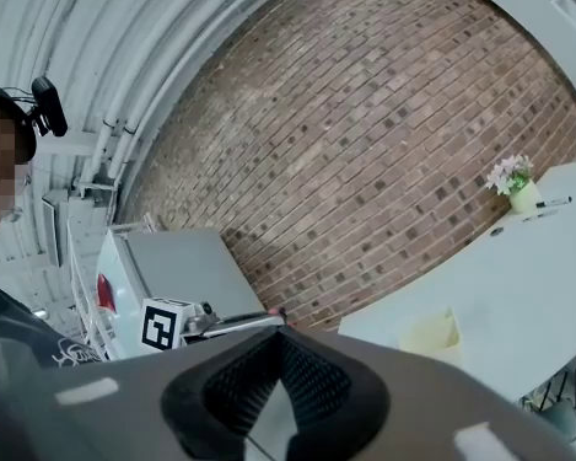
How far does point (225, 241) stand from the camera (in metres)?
1.04

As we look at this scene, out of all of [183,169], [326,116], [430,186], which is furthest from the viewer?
[183,169]

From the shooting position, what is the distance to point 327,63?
0.71 m

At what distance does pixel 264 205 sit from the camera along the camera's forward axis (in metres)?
0.92

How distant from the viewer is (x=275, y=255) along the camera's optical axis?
927mm

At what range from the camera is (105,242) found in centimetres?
49.6

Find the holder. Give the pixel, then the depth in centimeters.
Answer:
(432, 333), 37.8 centimeters

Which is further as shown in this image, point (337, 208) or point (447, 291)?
point (337, 208)

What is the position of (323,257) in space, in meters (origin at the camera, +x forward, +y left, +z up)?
(0.834, -0.163, -0.123)

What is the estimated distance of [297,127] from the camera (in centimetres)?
80.8

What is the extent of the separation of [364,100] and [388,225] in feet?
1.79

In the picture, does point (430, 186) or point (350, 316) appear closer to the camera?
point (430, 186)

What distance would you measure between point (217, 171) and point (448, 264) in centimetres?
120.0

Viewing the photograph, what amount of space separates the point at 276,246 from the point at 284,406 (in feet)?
2.22

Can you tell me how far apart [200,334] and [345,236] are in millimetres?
696

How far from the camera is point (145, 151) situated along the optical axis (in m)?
1.31

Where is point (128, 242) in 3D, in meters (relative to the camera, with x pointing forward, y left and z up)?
(0.524, 0.558, -0.042)

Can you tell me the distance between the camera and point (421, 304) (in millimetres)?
515
